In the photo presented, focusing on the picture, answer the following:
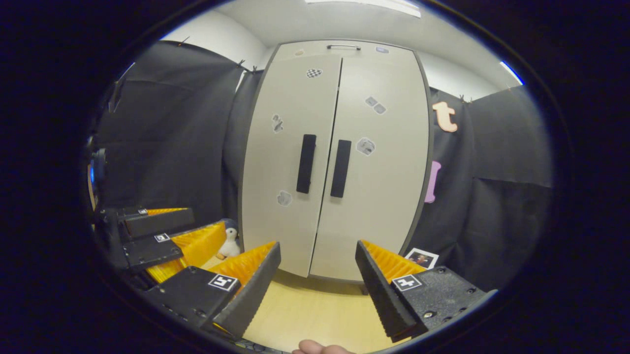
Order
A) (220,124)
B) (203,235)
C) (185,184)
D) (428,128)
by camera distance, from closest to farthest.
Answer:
1. (203,235)
2. (428,128)
3. (185,184)
4. (220,124)

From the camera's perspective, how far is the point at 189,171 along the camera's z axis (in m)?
0.737

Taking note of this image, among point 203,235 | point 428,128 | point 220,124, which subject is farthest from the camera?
point 220,124

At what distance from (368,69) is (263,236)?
63.5cm

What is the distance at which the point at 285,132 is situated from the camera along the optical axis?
38.2cm

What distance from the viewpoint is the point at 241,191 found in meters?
0.434

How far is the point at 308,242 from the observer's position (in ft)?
1.297

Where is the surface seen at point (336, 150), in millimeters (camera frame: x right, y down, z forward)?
(48, -80, 357)

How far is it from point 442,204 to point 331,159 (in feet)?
3.057

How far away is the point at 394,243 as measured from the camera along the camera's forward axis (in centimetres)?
34.1

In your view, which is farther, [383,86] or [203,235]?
[383,86]

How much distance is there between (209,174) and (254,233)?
724 millimetres

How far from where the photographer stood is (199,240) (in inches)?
3.83

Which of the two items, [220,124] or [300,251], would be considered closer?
[300,251]

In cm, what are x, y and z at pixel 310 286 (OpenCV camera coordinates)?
(-2.1, 46.7, 48.3)

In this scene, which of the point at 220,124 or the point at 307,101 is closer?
the point at 307,101

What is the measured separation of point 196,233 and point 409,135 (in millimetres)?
428

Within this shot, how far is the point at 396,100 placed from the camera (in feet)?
1.005

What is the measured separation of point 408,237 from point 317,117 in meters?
0.413

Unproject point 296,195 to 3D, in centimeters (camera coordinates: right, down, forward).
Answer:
(-4.9, 4.1, 38.9)

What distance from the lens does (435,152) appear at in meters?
0.776

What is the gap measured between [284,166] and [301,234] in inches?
8.12

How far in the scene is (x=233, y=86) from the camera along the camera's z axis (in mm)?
850
